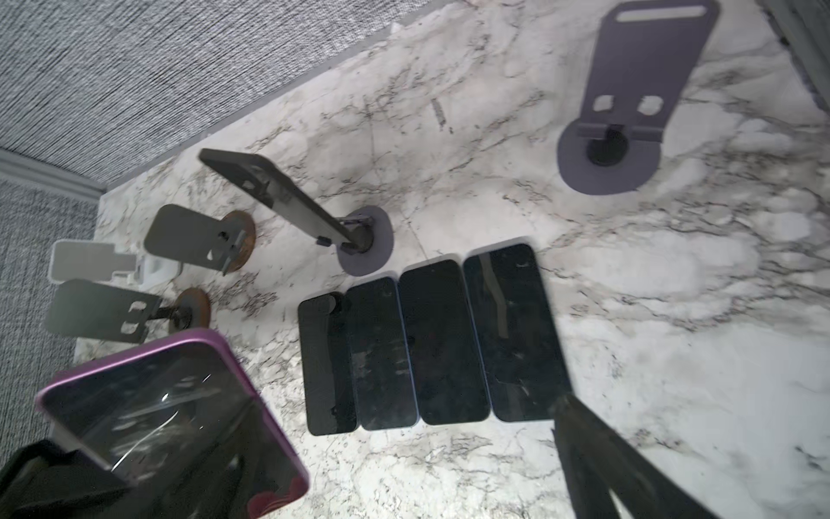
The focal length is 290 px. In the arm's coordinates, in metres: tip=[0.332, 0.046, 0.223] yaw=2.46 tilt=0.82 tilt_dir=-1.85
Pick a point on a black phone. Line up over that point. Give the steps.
Black phone: at (451, 390)
Spot straight below the gripper: (483, 361)
Error right in the image ≈ -0.033 m
Error up in the image ≈ -0.026 m
Image right, in the arm's axes = (cos(yaw), sin(yaw)) = (cos(2.46), sin(2.46)) = (-0.777, 0.630)
Image up, in the arm's axes = (-sin(yaw), cos(yaw)) = (-0.630, -0.777)
Move = error right * image right + error up * image up = -0.033 * (-0.777, 0.630) + (-0.026) * (-0.630, -0.777) = (0.042, -0.001) m
New position = tip + move = (0.332, 0.046) + (0.042, -0.001) = (0.374, 0.045) m
Length of the move = sqrt(0.042^2 + (-0.001)^2) = 0.042 m
Lined up before moving (within 0.02 m)? 0.042 >= 0.02, so no
